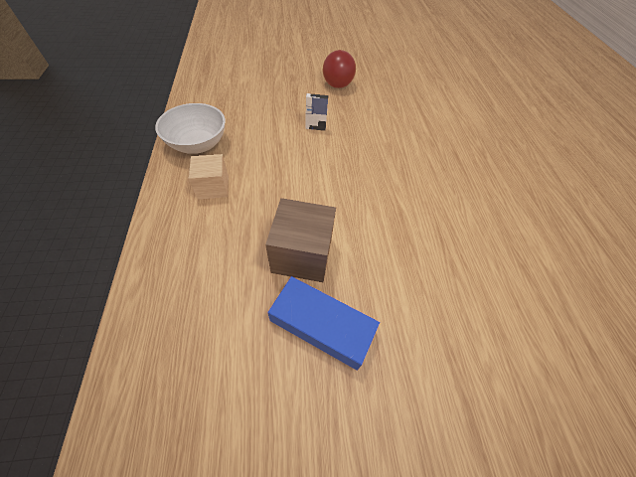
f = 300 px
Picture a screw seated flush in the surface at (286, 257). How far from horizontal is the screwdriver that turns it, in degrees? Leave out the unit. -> 0
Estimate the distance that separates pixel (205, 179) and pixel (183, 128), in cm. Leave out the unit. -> 14
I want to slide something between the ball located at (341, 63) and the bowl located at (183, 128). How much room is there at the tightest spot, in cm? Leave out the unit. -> 19
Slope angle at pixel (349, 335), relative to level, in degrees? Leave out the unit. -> 0
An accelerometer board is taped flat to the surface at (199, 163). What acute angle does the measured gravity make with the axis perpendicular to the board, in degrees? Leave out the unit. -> 0
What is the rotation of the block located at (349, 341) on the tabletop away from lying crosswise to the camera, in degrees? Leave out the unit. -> 28
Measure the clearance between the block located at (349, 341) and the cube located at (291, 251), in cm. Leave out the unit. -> 1
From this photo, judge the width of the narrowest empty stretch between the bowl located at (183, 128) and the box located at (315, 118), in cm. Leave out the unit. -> 12
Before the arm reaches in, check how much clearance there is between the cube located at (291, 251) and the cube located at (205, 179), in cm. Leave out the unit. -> 9
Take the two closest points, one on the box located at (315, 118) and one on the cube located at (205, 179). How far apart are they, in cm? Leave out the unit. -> 15
